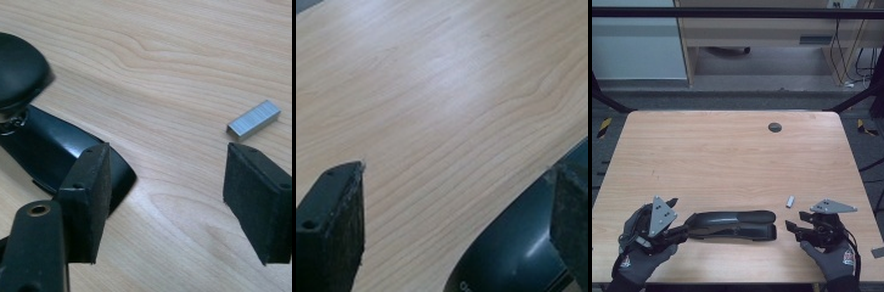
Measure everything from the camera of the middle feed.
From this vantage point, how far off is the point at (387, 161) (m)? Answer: around 0.300 m
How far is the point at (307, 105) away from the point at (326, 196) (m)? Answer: around 0.309 m
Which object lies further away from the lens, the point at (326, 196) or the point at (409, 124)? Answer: the point at (409, 124)
